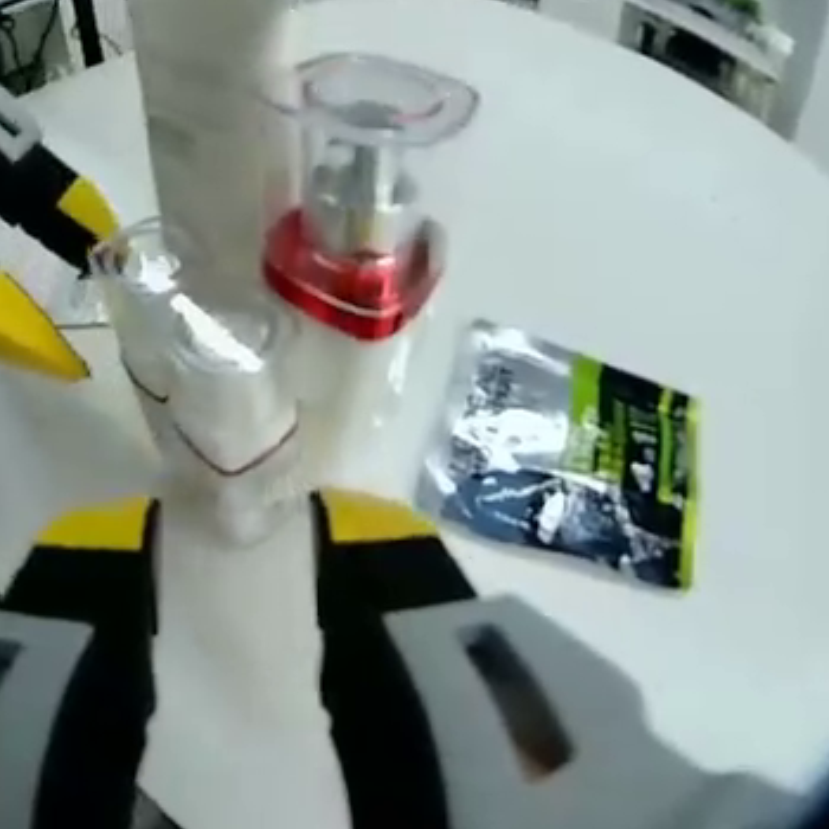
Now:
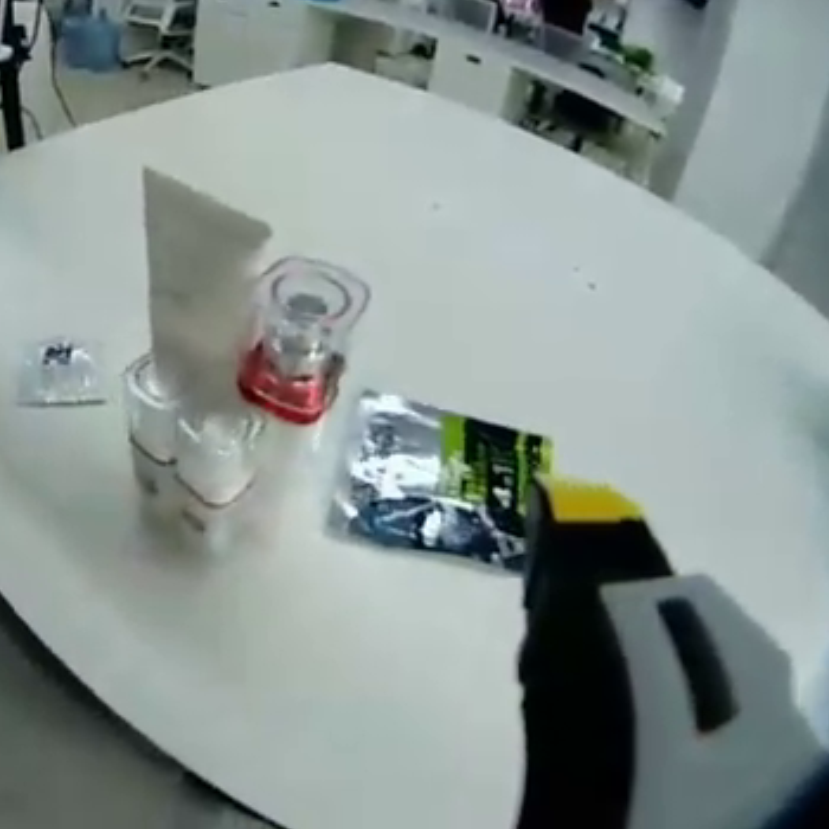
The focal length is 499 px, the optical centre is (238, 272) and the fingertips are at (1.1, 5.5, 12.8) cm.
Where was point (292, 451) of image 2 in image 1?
[352, 382]
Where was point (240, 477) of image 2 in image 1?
[268, 424]
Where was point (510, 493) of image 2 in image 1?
[651, 472]
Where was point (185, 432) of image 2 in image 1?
[177, 346]
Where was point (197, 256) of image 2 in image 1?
[197, 62]
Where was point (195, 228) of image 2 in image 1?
[193, 21]
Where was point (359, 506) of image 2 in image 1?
[459, 478]
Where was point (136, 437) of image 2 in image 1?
[126, 357]
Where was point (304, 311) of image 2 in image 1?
[364, 122]
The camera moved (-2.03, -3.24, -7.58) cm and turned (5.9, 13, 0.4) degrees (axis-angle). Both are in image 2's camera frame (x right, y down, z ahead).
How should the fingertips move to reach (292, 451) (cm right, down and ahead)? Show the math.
Same point in image 1: (352, 382)
Lens distortion: small
With the camera's turn undone = (352, 382) rotated by (-5.9, -13, -0.4) degrees = (239, 433)
Parallax in x = 239 - 292 = -53 px
Pixels from centre = 239 - 238 = 1 px
Depth = (focal length * move right - pixels from centre * move ahead) / parallax = (499 * (-2.03) - 1 * (-7.58)) / (-53) = (-1012.97 - (-7.58)) / (-53) = -1005.39 / (-53) = 19.0 cm
Right of the camera: about 2.2 cm
Down from the camera: about 7.1 cm
From the fingertips = (right, down, depth) - fingertips = (2.2, 7.1, 19.0) - (1.1, 5.5, 12.8) = (1.1, 1.6, 6.2) cm
Between the fingers? no
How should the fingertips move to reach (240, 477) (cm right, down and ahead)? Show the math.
Same point in image 1: (268, 424)
Lens distortion: small
With the camera's turn undone = (268, 424) rotated by (-5.9, -13, -0.4) degrees = (154, 485)
Parallax in x = 154 - 240 = -86 px
Pixels from centre = 154 - 238 = -84 px
Depth = (focal length * move right - pixels from centre * move ahead) / parallax = (499 * (-2.03) - (-84) * (-7.58)) / (-86) = (-1012.97 - 636.72) / (-86) = -1649.69 / (-86) = 19.2 cm
Right of the camera: about 0.1 cm
Down from the camera: about 8.4 cm
From the fingertips = (right, down, depth) - fingertips = (0.1, 8.4, 19.2) - (1.1, 5.5, 12.8) = (-1.0, 2.9, 6.4) cm
Between the fingers? no
